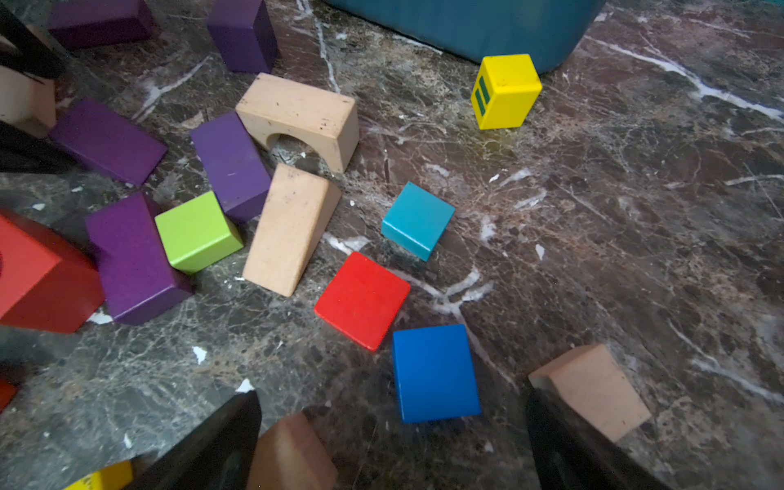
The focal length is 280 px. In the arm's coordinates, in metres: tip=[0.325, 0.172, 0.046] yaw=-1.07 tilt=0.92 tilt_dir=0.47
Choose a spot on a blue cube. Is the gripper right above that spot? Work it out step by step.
Blue cube: at (435, 373)
Where the gripper would land: (387, 405)
Error right in the image ~ 0.016 m
Error up in the image ~ 0.011 m
Image right, in the arm's axes = (cos(yaw), sin(yaw)) = (cos(-1.07), sin(-1.07)) = (0.480, -0.877)
Image up, in the arm's axes = (-sin(yaw), cos(yaw)) = (0.877, 0.480)
Move = error right * image right + error up * image up = 0.016 * (0.480, -0.877) + 0.011 * (0.877, 0.480) = (0.017, -0.009) m
New position = tip + move = (0.325, 0.172) + (0.017, -0.009) = (0.342, 0.163) m
Distance to move = sqrt(0.017**2 + (-0.009)**2) = 0.019 m
Lined up (within 0.02 m)? 0.019 < 0.02, so yes
